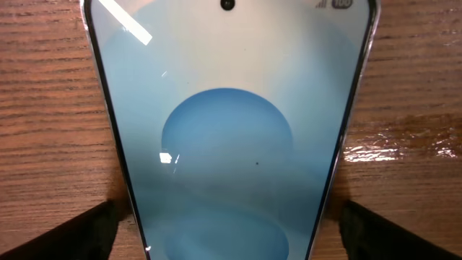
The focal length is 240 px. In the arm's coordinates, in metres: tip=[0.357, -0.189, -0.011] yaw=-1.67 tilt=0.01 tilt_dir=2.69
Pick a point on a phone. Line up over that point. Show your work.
Phone: pixel (229, 73)
Going straight down, the gripper lands at: (229, 213)
Gap right in the picture ≈ -0.001 m
Gap up in the picture ≈ 0.057 m
Picture right, in the arm's axes = (cos(yaw), sin(yaw)) = (cos(-1.67), sin(-1.67)) = (-0.099, -0.995)
Picture up, in the arm's axes = (-sin(yaw), cos(yaw)) = (0.995, -0.099)
Move = gap right × picture right + gap up × picture up = -0.001 × (-0.099, -0.995) + 0.057 × (0.995, -0.099) = (0.057, -0.005) m
Target = tip + move = (0.357, -0.189) + (0.057, -0.005) = (0.414, -0.194) m
Distance to move = √(0.057² + (-0.005)²) = 0.057 m
Lined up to begin with (within 0.02 m)? 0.057 ≥ 0.02, so no
